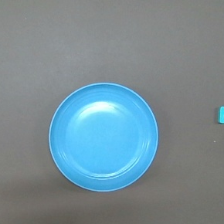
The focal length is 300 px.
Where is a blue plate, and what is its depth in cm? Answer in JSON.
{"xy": [103, 137], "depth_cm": 55.7}
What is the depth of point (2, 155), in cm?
56.8
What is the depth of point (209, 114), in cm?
56.1
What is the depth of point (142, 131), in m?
0.552
